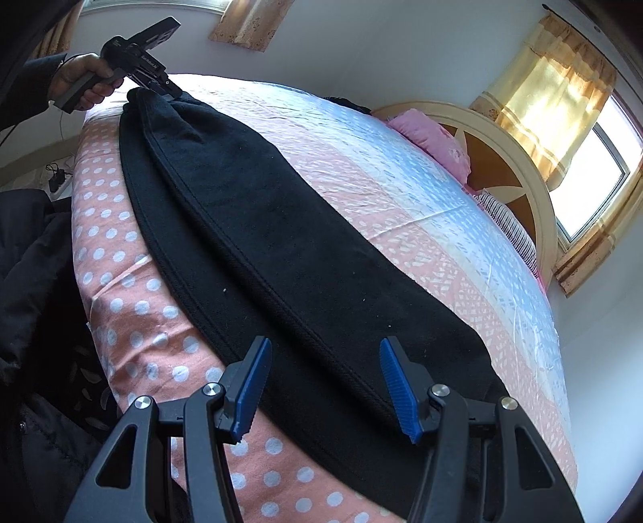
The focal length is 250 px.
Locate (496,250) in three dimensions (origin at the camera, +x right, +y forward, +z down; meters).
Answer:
(0.587, 0.693, -0.091)

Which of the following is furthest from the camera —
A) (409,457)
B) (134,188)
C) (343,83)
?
(343,83)

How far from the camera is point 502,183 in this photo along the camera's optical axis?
1.32 m

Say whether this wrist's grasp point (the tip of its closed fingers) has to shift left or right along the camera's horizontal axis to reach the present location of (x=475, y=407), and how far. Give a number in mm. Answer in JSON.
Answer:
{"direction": "right", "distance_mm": 54}

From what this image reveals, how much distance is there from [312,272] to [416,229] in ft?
0.88

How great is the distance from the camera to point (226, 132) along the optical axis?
250 millimetres

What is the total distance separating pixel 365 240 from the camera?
247mm

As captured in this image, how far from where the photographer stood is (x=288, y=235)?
0.654ft

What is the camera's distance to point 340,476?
10.9cm

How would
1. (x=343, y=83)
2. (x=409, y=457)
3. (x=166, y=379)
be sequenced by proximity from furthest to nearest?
(x=343, y=83)
(x=409, y=457)
(x=166, y=379)

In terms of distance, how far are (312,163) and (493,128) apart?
1726 mm

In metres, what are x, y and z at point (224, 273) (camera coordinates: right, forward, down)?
(-0.066, 0.155, -0.003)

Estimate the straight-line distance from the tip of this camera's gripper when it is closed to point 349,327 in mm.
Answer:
44

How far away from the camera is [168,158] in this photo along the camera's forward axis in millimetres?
190

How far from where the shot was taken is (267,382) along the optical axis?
0.413 feet

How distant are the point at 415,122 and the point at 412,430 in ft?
5.26

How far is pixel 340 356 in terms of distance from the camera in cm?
15.1

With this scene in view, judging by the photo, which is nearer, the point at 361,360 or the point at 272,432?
the point at 272,432

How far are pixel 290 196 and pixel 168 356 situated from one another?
0.576ft

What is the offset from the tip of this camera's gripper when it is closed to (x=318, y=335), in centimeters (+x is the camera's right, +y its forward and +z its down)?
(-0.5, 2.5, 0.0)

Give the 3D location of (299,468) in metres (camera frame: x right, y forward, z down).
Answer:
(-0.014, 0.107, 0.106)

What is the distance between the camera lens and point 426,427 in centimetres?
6.3

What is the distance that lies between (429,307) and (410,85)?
2099 millimetres

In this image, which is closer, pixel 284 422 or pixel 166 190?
pixel 284 422

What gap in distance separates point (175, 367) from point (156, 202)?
0.435ft

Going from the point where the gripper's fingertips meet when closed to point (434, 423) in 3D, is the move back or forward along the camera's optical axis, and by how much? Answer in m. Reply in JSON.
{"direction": "back", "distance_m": 0.065}

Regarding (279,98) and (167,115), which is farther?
(279,98)
